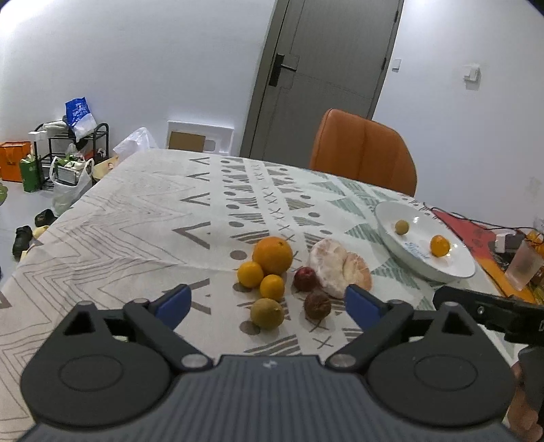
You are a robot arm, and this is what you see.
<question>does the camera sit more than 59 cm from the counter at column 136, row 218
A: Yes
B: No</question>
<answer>B</answer>
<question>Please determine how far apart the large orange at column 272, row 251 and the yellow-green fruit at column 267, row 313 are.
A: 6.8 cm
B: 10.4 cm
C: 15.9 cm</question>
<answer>A</answer>
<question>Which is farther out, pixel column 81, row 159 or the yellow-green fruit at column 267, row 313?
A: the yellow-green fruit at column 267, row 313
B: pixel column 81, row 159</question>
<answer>B</answer>
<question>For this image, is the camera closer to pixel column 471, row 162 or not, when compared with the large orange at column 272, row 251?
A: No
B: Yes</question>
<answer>A</answer>
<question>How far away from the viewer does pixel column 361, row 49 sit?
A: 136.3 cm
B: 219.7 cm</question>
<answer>A</answer>
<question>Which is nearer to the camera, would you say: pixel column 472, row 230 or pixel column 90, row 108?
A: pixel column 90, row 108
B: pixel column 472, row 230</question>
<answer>B</answer>
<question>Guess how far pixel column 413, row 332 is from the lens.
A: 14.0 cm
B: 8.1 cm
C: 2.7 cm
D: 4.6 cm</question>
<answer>B</answer>
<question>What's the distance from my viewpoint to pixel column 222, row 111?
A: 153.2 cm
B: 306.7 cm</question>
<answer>A</answer>
